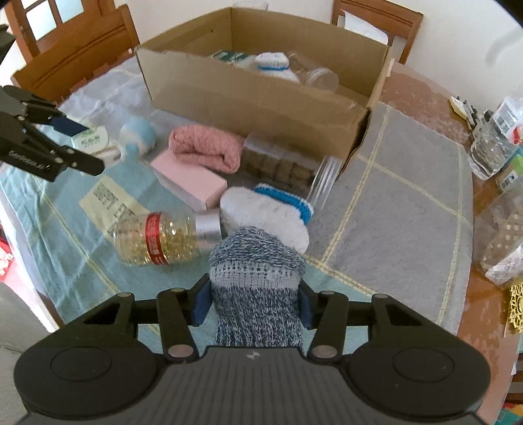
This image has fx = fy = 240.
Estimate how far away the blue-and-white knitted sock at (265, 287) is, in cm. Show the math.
Real span: about 4.1 cm
Edge pixels: (211, 287), (297, 287)
Span in the image = 297 - 211 = 86 px
Depth = focal length * real span / span in the image = 240 * 4.1 / 86 = 11.4 cm
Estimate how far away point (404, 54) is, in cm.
66.8
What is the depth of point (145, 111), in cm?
30.3
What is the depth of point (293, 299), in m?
0.111
